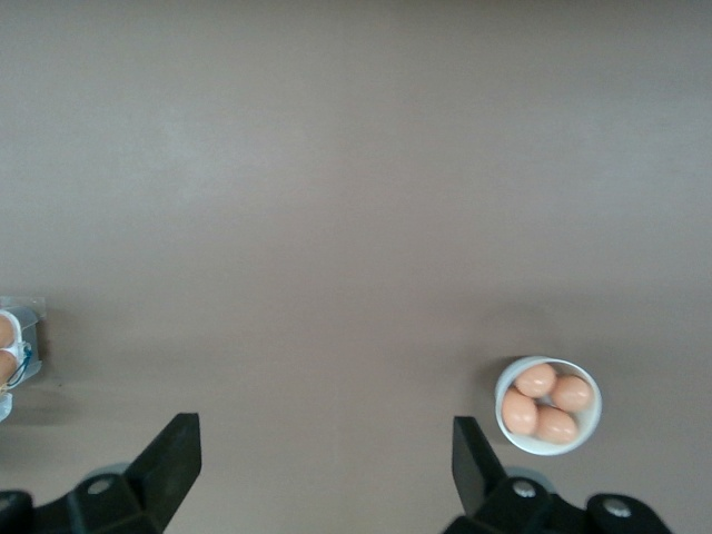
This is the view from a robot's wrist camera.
Q: what is distance of the surface at x=151, y=63 to the camera
Use meters.
A: 0.499 meters
Q: need distance the surface at x=432, y=303 to the surface at x=328, y=134
Use meters.
A: 0.237 meters
Q: How far off is the surface at x=151, y=63 from the surface at x=594, y=486 in meters?
A: 0.761 meters
Q: Quick one: depth of the surface at x=594, y=486 in meters?
A: 0.556 meters
Q: The surface at x=432, y=303 — depth in meters?
A: 0.529 meters
